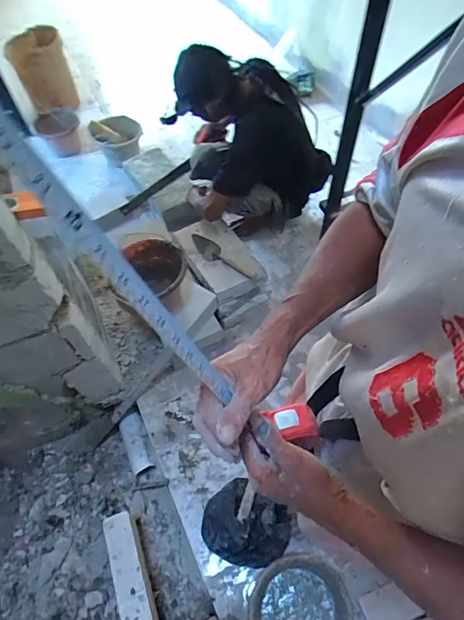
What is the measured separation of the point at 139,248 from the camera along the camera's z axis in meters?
1.34

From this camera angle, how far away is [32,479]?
58.49 inches

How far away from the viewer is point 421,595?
0.35 m

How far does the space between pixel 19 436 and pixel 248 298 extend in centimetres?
91.9

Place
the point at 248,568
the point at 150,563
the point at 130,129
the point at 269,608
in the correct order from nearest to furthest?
the point at 269,608 < the point at 248,568 < the point at 150,563 < the point at 130,129

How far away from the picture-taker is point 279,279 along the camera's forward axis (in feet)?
5.53

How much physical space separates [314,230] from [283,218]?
0.17 metres

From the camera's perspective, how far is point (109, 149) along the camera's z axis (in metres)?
2.05

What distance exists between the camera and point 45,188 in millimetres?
1920

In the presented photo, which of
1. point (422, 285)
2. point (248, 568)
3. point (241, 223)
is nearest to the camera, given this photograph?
point (422, 285)

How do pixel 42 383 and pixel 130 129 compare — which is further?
pixel 130 129

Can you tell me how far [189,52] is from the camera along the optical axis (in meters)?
1.17

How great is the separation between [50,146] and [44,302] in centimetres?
129.8

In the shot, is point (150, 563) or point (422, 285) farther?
point (150, 563)

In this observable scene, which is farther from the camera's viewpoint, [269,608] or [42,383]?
[42,383]

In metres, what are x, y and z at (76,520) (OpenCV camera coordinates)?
(-0.527, 0.715, 1.393)

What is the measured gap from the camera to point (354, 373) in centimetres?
39.3

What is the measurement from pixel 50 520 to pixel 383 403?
4.800ft

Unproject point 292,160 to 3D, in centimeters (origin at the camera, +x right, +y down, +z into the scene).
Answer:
(23.4, -58.1, 158.6)

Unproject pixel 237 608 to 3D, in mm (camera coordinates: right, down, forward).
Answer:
(16, 818, 1136)

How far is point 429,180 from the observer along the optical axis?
0.26 m

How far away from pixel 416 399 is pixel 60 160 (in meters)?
2.09

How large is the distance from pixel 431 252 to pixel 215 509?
111.5cm
